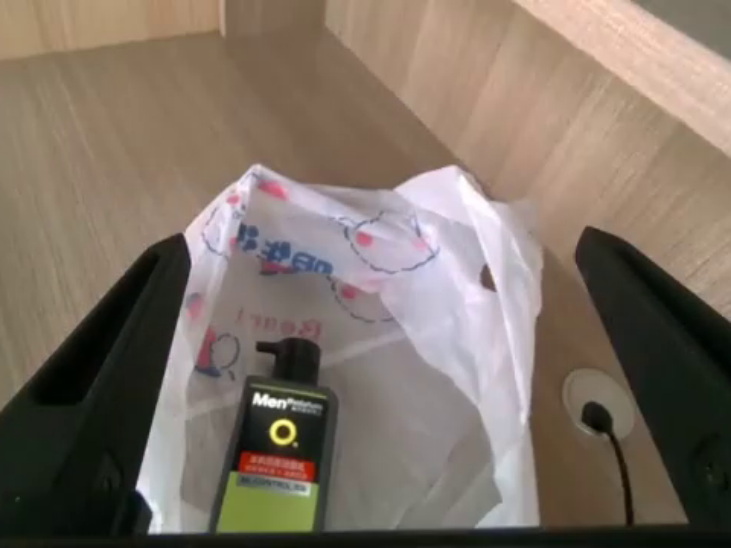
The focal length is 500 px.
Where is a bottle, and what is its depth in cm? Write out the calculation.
Position in the image: (271, 497)
Opposite edges: (233, 432), (332, 445)
Apparent size = √((332 − 233)² + (445 − 432)²) = 100 px
Physical size ≈ 6.4 cm
Distance from the camera = focal length × physical size / apparent size = 500 × 6.4 / 100 = 32.0 cm
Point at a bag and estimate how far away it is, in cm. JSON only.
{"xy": [341, 267], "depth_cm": 41.5}
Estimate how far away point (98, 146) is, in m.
0.48
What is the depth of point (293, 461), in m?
0.31
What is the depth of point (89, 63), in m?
0.56
